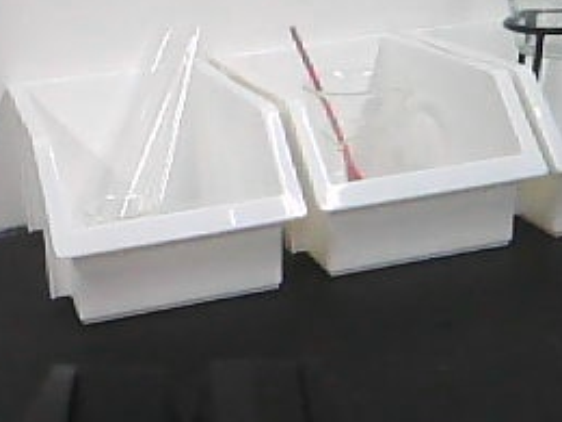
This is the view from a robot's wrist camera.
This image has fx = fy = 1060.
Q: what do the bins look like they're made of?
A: white plastic
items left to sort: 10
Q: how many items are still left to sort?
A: there are 10 items left to sort.
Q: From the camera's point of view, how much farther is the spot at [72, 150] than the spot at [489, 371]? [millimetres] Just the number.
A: 234
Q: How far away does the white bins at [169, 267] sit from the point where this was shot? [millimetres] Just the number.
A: 639
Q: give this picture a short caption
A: open containers on a dark surface
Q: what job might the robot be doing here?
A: it looks like it could be sorting thin stick-like items into separate bins, though nothing is being moved in view.
